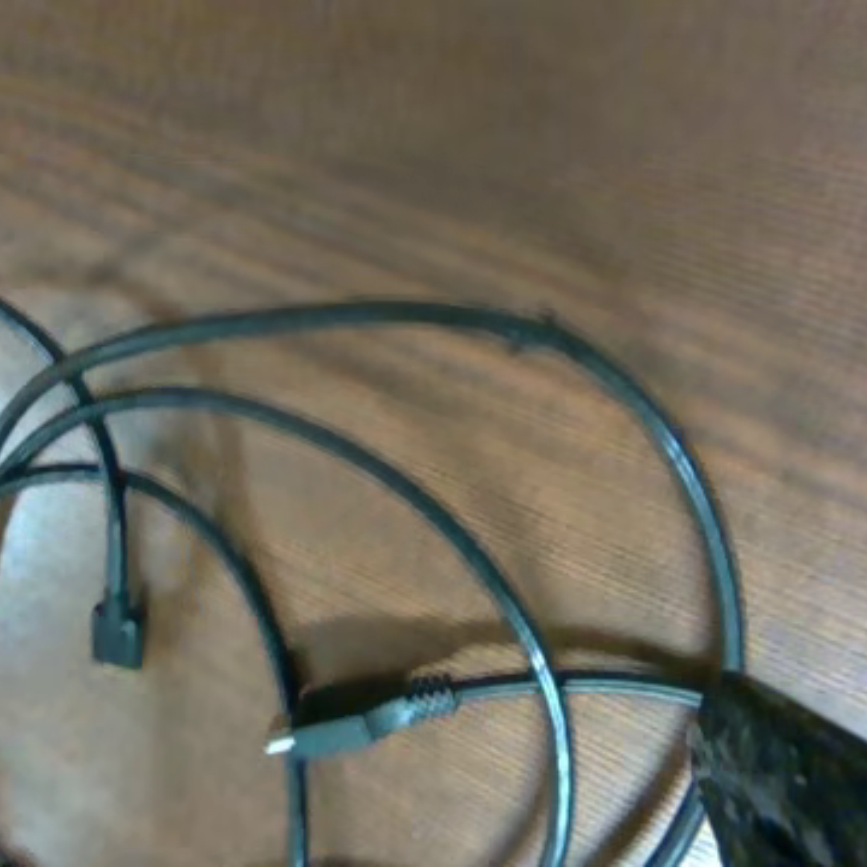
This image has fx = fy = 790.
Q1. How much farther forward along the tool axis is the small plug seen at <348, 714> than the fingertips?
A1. 8.3 centimeters from the fingertips.

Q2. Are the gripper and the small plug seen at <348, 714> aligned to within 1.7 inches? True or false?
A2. false

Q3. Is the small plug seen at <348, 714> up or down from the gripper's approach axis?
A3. Go down.

